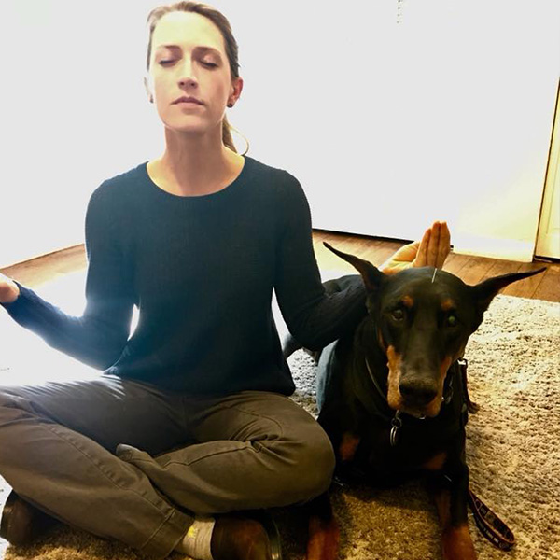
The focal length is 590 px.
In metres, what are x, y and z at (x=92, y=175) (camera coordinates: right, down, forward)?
(-1.16, -0.65, 3.68)

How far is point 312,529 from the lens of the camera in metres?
1.23

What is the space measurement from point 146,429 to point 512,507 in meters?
0.87

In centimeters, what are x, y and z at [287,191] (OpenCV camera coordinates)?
(2, -21, 138)

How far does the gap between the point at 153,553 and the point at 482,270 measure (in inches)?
102

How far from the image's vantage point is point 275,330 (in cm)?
146

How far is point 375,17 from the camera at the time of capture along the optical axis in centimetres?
345

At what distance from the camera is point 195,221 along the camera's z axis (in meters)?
1.32

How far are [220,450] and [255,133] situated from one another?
315cm

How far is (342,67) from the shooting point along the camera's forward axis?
3.64 metres

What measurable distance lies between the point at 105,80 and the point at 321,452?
10.1 ft

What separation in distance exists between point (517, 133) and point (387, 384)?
2.54 m

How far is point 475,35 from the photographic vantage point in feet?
10.6

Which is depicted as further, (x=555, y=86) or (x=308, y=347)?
(x=555, y=86)

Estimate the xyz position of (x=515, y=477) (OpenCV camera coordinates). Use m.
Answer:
(0.59, 0.50, 1.48)

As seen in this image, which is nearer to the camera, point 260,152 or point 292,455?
point 292,455

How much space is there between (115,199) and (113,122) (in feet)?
8.73

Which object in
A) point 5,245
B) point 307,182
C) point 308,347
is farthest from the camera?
point 307,182

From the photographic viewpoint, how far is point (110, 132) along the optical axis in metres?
3.78

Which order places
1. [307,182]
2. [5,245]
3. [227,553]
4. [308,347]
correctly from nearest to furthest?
[227,553]
[308,347]
[5,245]
[307,182]

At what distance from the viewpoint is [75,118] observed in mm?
3430

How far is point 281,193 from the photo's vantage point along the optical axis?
137 centimetres

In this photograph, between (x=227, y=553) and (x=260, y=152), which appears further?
(x=260, y=152)
